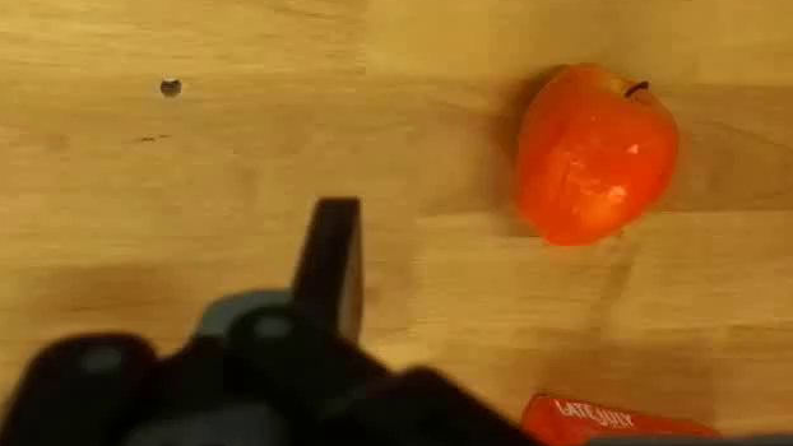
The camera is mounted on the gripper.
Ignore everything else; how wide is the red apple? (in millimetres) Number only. 75
